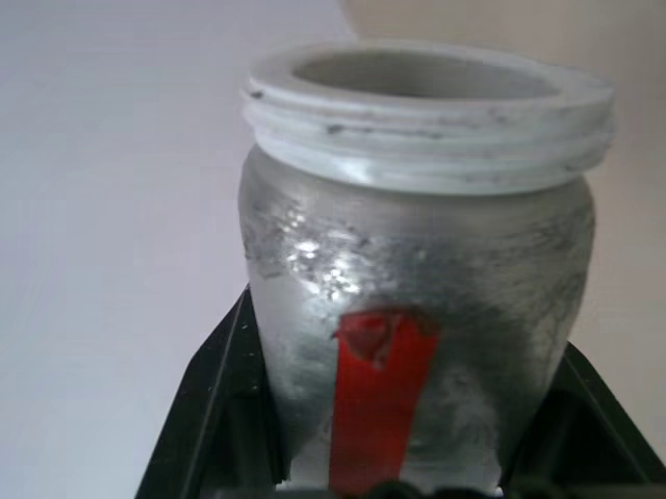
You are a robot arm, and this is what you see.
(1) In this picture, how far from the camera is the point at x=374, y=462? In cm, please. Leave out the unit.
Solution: 6.0
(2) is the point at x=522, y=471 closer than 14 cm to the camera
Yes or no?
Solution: Yes
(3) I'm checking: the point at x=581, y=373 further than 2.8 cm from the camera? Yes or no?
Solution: Yes
